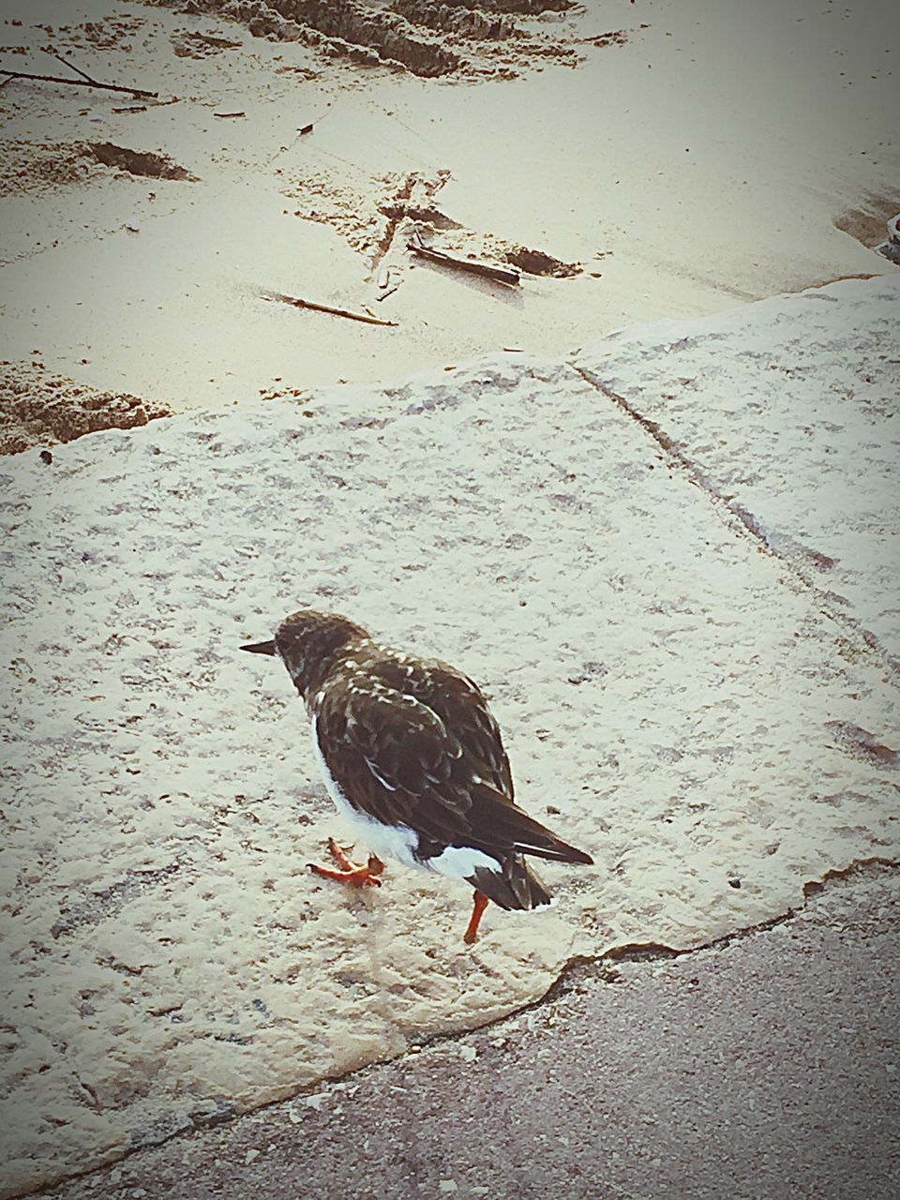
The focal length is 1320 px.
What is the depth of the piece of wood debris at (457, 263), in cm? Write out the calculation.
Edges: (407, 248), (520, 282)
Real size ≈ 33.6 cm
Size in the image = √((520 - 407)² + (282 - 248)²) = 118 px
Distance = focal length × real size / size in the image = 1320 × 33.6 / 118 = 375.9 cm
